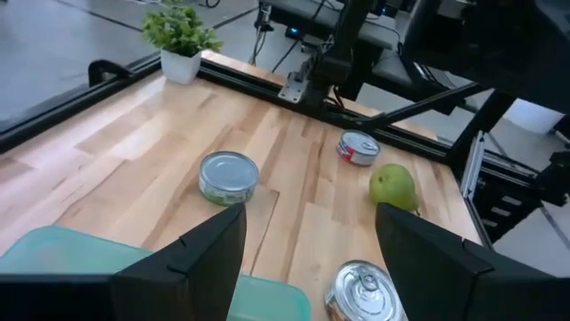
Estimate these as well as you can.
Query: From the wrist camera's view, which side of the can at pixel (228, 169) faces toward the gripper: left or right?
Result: right
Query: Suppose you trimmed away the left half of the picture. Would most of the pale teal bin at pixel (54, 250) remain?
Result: no
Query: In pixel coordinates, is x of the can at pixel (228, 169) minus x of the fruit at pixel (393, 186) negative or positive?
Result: negative
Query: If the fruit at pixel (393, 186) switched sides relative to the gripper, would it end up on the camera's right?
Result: no
